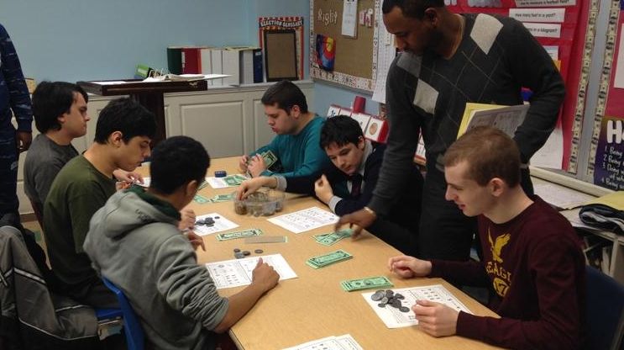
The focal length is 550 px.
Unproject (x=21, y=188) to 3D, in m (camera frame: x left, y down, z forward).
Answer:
(2.34, 0.11, 4.42)

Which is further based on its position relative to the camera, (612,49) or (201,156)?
(612,49)

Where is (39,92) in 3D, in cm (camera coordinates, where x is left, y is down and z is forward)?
(124, -37, 248)

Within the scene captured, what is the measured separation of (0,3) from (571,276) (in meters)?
4.56

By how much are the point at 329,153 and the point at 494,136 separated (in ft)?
3.59

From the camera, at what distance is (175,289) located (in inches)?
54.7

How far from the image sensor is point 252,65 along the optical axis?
5016mm

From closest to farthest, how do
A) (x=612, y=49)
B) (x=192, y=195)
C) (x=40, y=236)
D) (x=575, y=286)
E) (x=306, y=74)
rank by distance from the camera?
(x=575, y=286)
(x=192, y=195)
(x=612, y=49)
(x=40, y=236)
(x=306, y=74)

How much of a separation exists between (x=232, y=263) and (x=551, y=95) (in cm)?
119

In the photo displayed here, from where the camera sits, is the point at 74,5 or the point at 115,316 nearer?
the point at 115,316

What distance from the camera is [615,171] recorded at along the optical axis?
2.49m

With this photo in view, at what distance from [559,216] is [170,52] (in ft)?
13.4

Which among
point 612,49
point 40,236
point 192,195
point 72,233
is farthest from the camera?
point 40,236

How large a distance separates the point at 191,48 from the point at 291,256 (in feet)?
11.2

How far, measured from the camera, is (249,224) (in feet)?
7.36

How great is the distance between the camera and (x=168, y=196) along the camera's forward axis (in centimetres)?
156

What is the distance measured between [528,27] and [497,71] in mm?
1228

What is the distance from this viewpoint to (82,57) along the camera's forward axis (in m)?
4.64

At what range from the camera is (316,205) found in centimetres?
250

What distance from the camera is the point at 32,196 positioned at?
234cm

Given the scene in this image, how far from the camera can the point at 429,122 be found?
202cm

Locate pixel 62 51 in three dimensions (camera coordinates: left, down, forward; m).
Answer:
(2.07, -1.02, 4.55)

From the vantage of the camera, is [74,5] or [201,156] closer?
[201,156]
